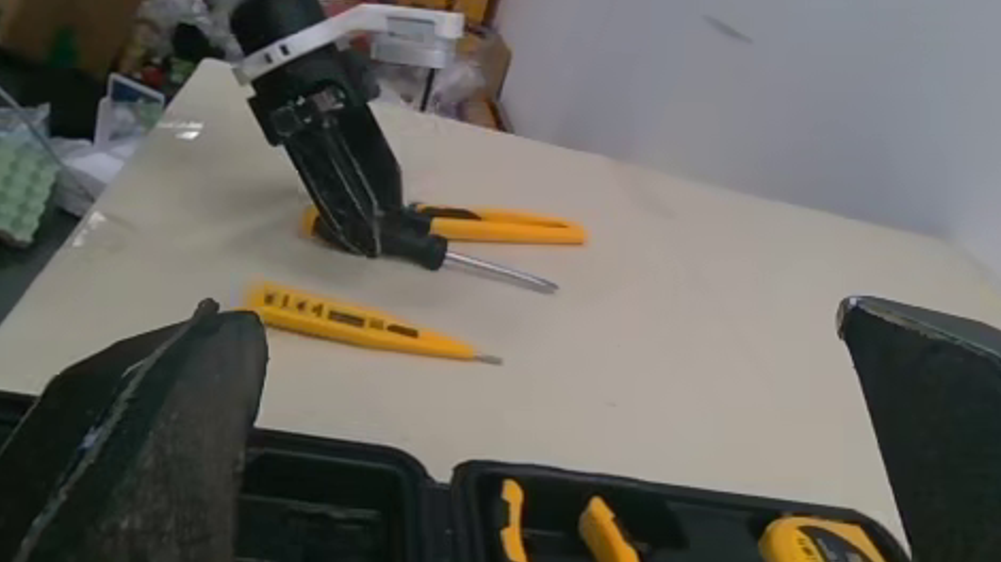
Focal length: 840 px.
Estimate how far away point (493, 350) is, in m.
0.440
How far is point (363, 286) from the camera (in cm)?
45.5
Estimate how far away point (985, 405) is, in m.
0.073
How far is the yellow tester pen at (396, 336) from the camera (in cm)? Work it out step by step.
True size: about 12.9 cm
Endpoints: (248, 299), (500, 362)
Size in the image = sqrt((500 - 248)^2 + (362 - 299)^2) = 260 px
Depth = focal length * true size / size in the image = 840 * 12.9 / 260 = 41.7 cm
